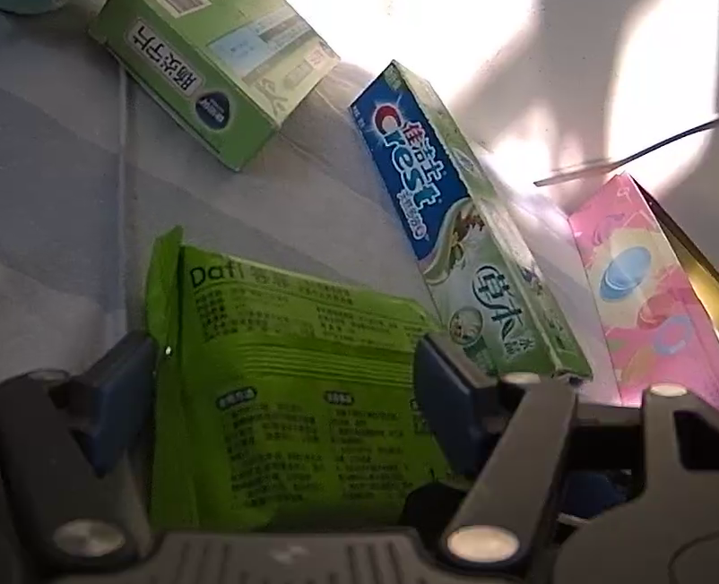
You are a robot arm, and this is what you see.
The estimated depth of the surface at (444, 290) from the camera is 274 millimetres.
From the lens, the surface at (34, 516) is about 64 millimetres away.
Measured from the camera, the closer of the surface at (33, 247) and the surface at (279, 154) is the surface at (33, 247).
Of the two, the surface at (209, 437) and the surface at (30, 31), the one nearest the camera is the surface at (209, 437).
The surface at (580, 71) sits 465 millimetres from the camera.
